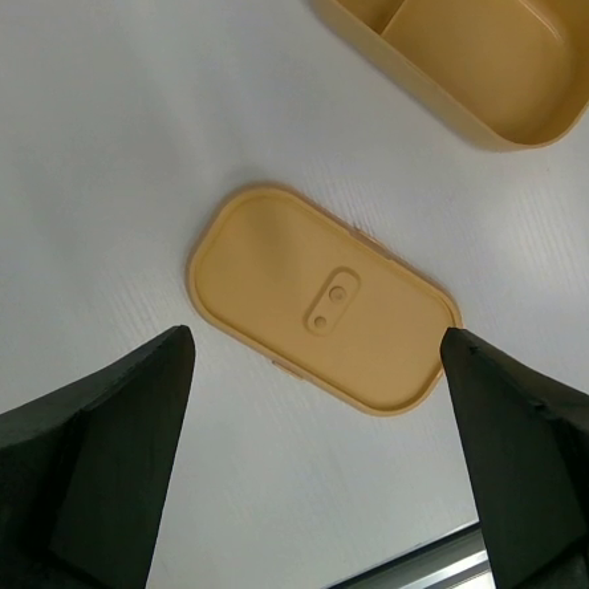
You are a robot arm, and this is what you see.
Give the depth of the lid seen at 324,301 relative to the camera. about 13.3 inches
